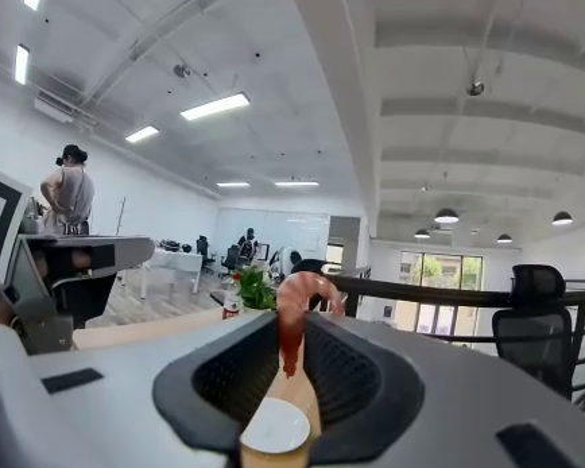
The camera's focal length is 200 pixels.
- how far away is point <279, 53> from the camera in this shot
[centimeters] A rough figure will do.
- Around 224 centimeters
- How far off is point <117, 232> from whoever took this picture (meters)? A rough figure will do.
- Around 4.52 meters
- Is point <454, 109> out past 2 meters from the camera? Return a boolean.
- True
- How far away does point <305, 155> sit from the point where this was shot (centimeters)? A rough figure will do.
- Around 528 centimeters
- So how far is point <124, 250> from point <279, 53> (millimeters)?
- Around 3295 millimeters
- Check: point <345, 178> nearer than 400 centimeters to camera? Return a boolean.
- False
